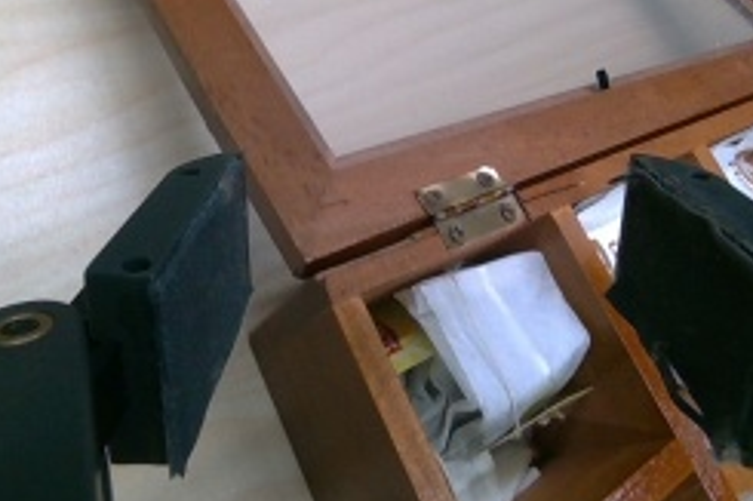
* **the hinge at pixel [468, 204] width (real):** 1.4 centimetres
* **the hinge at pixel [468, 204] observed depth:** 15.0 centimetres
